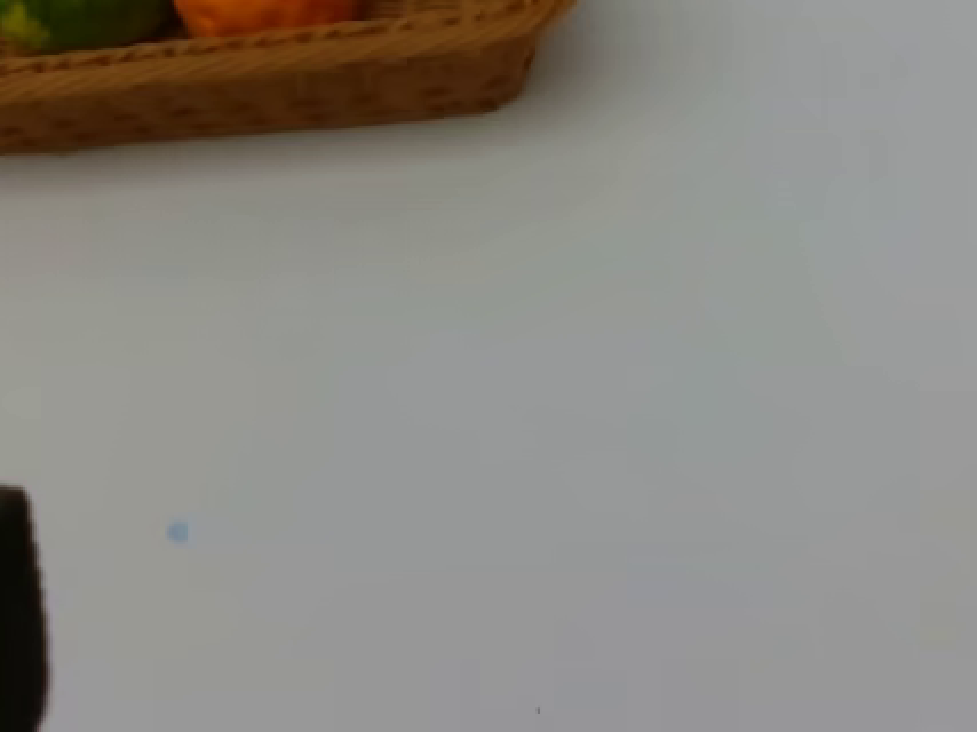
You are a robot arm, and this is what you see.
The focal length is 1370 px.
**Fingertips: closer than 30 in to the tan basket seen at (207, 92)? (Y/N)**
Y.

